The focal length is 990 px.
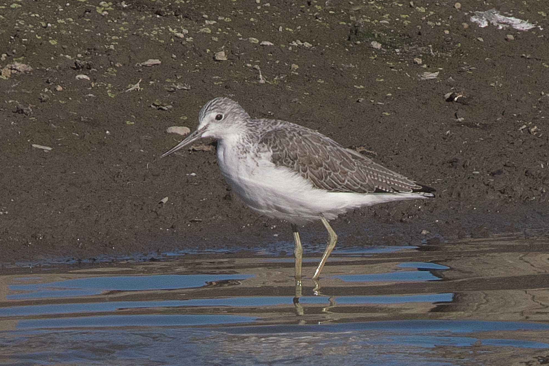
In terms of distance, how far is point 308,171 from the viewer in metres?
7.91

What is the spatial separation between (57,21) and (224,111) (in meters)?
4.40

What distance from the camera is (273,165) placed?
25.1 feet

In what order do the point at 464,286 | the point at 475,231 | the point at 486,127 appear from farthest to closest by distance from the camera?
the point at 486,127
the point at 475,231
the point at 464,286

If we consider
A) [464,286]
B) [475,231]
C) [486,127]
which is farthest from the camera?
[486,127]

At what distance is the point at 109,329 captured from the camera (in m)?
6.29

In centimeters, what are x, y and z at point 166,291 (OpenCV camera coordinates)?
(-78, 79, 719)

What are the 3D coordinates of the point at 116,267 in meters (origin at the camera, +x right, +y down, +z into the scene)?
(-1.27, 0.68, 7.94)

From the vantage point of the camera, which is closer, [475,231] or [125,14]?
[475,231]

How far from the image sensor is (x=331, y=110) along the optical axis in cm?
1062

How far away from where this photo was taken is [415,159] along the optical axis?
9.95m

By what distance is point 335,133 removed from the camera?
10202 millimetres

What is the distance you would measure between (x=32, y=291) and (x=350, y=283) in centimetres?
236

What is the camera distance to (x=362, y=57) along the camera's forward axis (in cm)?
1175

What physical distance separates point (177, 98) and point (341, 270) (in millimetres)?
3453

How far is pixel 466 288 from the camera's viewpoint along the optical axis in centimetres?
713

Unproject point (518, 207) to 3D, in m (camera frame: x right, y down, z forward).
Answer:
(2.32, 0.24, 9.41)

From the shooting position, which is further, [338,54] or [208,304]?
[338,54]

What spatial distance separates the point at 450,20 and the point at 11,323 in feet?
26.6

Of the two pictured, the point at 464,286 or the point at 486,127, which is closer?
the point at 464,286

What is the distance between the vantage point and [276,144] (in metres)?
7.80

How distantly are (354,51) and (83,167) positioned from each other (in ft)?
13.1

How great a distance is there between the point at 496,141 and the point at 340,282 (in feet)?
11.6
